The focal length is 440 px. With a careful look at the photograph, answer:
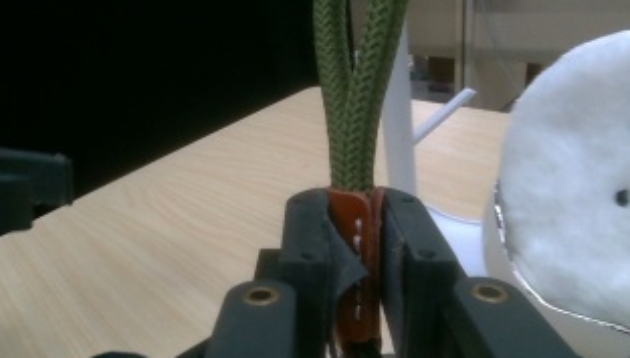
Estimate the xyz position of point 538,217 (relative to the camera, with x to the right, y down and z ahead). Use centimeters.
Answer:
(10.1, 1.8, 19.9)

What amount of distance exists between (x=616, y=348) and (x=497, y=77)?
1.655 metres

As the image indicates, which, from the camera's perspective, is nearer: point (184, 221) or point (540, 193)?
point (540, 193)

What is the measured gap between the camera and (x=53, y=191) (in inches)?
8.38

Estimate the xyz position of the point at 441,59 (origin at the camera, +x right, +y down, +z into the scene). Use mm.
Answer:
(501, -473, 1771)

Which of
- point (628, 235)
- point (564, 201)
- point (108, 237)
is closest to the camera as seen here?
point (628, 235)

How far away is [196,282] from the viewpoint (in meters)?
0.329

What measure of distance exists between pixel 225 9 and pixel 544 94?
91.8 cm

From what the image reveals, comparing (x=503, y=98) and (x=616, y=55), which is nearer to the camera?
(x=616, y=55)

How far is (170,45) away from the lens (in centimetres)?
89.5

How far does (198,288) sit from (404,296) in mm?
274

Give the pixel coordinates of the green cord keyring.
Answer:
[352,106]

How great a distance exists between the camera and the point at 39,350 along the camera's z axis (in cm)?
29.2

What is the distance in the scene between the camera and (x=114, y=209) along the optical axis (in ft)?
1.465

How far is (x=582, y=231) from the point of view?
7.27 inches

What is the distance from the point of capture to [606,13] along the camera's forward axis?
1338 mm

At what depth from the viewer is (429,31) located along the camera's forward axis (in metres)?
1.748

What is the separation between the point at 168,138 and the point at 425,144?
1.991 feet
